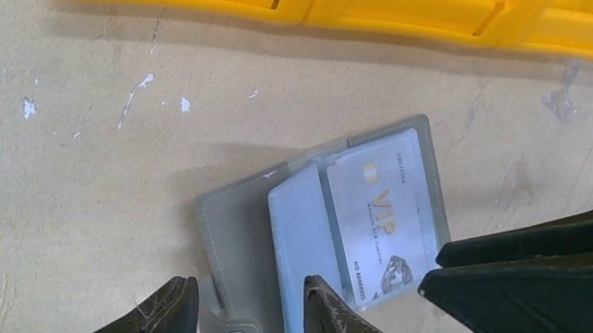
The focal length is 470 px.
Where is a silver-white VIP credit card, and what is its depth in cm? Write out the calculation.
Position in the image: (377, 170)
Opposite edges: (369, 144), (400, 290)
Size in the image = √((400 − 369)² + (290 − 144)²) = 149 px
Physical size ≈ 9.2 cm
Distance = focal length × physical size / size in the image = 470 × 9.2 / 149 = 29.0 cm
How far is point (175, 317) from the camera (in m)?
0.111
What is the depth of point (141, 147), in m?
0.231
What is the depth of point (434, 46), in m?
0.288
